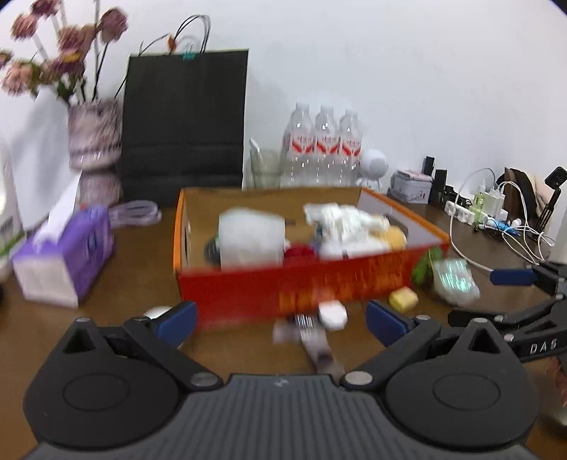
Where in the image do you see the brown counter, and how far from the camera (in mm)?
[142, 283], 289 mm

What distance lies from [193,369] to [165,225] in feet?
1.395

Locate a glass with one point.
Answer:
(266, 168)

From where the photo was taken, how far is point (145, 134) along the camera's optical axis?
44.7cm

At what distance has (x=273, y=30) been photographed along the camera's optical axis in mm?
494

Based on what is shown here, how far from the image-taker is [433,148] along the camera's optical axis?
28.38 inches

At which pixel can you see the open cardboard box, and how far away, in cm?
(294, 287), 24.3 cm

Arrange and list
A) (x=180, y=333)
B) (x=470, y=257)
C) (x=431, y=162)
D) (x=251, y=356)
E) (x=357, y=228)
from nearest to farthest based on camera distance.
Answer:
(x=180, y=333)
(x=251, y=356)
(x=357, y=228)
(x=470, y=257)
(x=431, y=162)

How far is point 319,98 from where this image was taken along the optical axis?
598 millimetres

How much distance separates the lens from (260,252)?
258mm

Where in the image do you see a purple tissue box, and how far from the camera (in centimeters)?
(67,255), 21.3 centimeters

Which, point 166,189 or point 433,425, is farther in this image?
point 166,189

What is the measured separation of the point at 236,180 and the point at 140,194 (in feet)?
0.679

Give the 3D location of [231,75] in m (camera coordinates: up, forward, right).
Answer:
(0.317, 0.442, -0.099)

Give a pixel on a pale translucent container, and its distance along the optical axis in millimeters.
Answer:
[252,241], 258 millimeters

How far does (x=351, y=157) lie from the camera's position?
629mm

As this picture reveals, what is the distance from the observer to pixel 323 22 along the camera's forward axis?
19.71 inches

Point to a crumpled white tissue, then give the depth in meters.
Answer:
[337, 216], 0.329 meters

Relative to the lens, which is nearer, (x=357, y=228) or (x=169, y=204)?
(x=357, y=228)

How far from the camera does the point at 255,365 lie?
207 mm

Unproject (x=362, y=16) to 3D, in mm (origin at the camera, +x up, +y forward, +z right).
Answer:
(594, 500, 215)

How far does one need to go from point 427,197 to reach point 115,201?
33.08 inches

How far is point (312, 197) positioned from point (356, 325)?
10.41 inches
